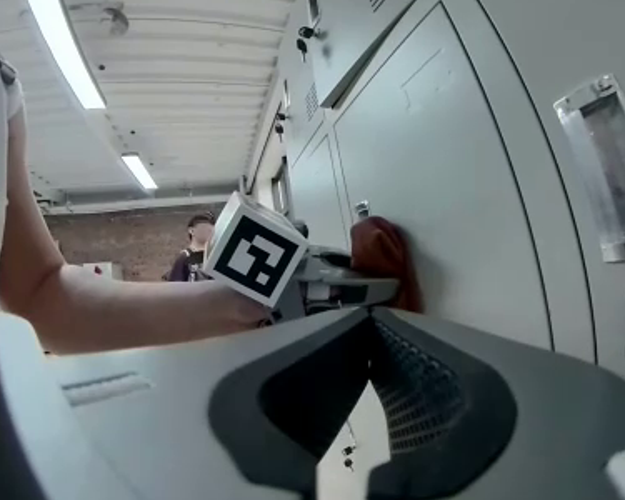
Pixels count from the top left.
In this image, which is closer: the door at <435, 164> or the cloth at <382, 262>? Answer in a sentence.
For the door at <435, 164> versus the cloth at <382, 262>, closer to the camera is the door.
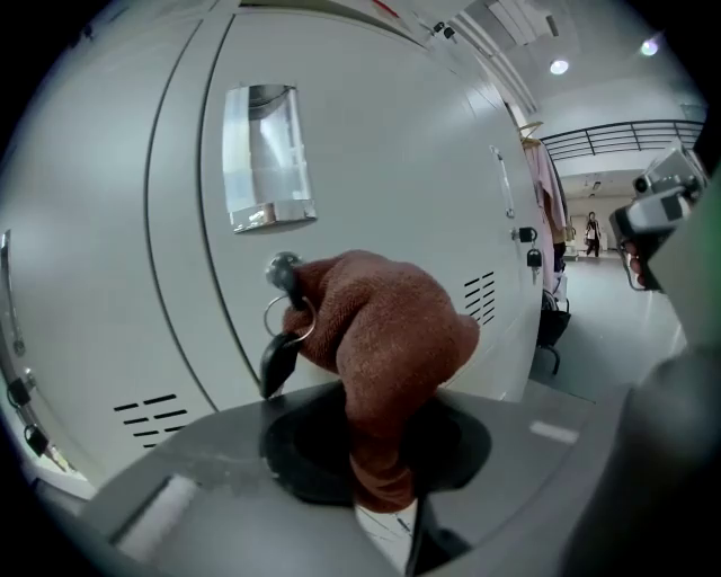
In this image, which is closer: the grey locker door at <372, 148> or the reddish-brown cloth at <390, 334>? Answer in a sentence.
For the grey locker door at <372, 148> versus the reddish-brown cloth at <390, 334>, closer to the camera is the reddish-brown cloth.
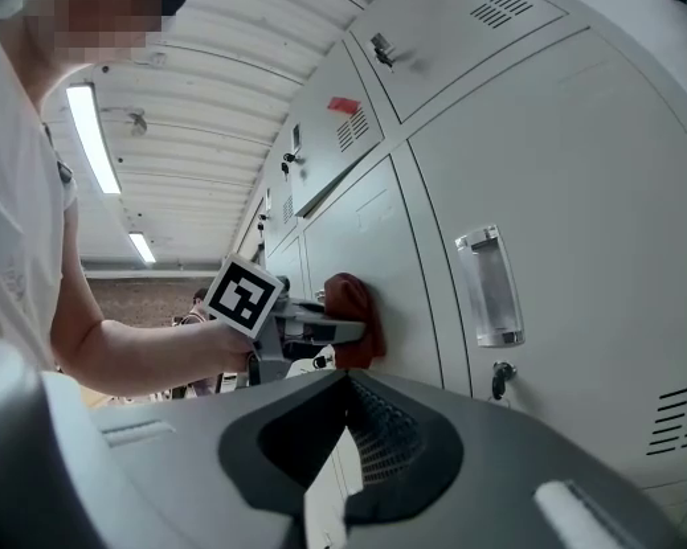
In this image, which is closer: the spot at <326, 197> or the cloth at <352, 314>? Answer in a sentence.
For the spot at <326, 197> versus the cloth at <352, 314>, closer to the camera is the cloth at <352, 314>.
